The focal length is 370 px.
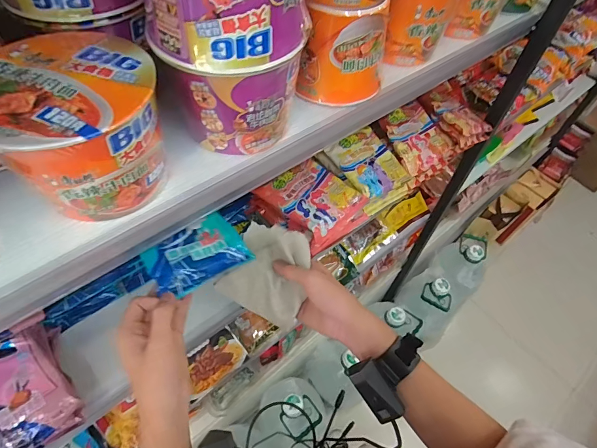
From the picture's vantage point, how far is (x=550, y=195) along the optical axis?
5.857ft

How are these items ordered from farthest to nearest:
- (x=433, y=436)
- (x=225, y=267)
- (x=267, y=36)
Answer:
(x=225, y=267), (x=433, y=436), (x=267, y=36)

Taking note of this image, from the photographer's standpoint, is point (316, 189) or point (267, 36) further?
point (316, 189)

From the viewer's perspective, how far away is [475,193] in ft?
4.805

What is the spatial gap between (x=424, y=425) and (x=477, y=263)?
1.174 m

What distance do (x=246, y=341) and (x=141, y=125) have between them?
0.664 metres

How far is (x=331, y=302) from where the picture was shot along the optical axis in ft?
1.478

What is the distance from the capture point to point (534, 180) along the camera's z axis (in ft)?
5.933

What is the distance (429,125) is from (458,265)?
0.849 m

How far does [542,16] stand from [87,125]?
0.764m

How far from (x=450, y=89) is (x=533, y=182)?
3.740 feet

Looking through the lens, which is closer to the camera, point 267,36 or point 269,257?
point 267,36

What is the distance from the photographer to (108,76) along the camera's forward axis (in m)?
0.298

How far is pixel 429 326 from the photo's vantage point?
1.338m

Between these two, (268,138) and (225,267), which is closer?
(268,138)

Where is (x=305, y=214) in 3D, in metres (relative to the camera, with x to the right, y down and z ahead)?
(0.012, -0.015, 0.592)

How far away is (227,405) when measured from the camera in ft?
3.378

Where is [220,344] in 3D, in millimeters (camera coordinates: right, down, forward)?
(-179, 275, 834)

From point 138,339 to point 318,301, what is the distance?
0.678ft

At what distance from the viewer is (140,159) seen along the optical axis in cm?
31.6

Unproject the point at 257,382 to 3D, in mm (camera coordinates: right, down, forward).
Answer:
(-120, 474, 1083)

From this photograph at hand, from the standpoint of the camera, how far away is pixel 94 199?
320 millimetres

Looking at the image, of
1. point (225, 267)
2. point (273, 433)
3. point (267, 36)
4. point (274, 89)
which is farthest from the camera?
point (273, 433)
